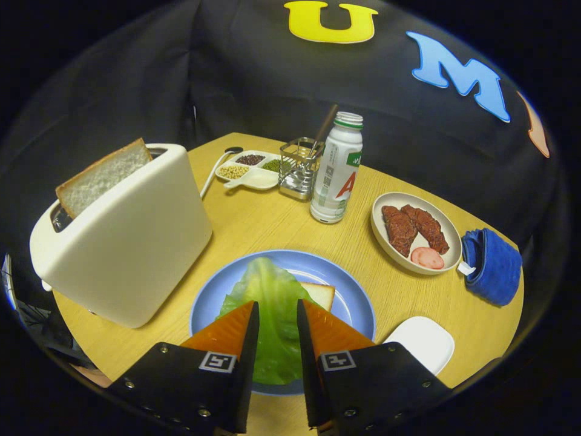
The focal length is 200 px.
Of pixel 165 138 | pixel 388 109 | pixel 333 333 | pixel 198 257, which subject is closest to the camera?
pixel 333 333

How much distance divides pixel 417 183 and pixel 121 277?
705mm

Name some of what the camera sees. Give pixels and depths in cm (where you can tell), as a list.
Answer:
- plate [351, 284]: 21.1 cm
- slice [102, 175]
- toaster [126, 242]: 12.8 cm
- greens [272, 302]

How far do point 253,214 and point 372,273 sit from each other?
226 mm

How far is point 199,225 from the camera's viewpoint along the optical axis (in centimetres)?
23.0

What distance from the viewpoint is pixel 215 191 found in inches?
14.86

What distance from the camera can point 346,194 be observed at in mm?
288

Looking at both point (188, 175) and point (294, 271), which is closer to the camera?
point (188, 175)

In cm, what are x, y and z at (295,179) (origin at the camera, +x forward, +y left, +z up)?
(35.3, -0.9, 8.1)

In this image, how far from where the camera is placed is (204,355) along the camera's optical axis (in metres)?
0.06

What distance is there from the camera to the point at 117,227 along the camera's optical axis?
0.380 ft

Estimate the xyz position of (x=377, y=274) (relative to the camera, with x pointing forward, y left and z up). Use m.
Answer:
(0.254, -0.128, -0.094)

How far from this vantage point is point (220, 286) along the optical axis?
0.21m

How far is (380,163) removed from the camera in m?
0.53

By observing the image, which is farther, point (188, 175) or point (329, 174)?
point (329, 174)

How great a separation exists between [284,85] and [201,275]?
635 mm

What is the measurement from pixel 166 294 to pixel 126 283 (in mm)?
70

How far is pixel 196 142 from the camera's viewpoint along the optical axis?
0.81 meters
